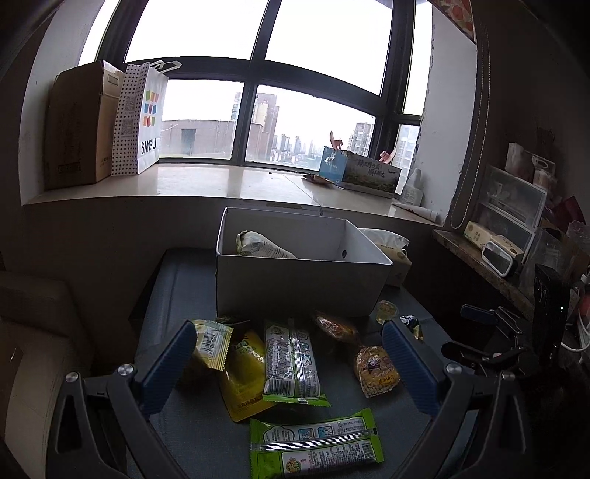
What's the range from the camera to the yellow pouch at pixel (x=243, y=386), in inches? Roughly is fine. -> Estimated at 9 in.
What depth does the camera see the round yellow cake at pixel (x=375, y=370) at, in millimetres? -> 281 mm from the camera.
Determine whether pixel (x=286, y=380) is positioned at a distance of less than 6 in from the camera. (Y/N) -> N
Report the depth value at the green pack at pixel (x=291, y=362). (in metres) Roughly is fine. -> The camera is 0.25 m from the green pack at pixel (x=291, y=362).
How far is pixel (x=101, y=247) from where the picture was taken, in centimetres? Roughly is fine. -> The depth is 43 cm.
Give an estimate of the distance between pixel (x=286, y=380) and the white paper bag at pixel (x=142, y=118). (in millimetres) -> It's about 841 mm.
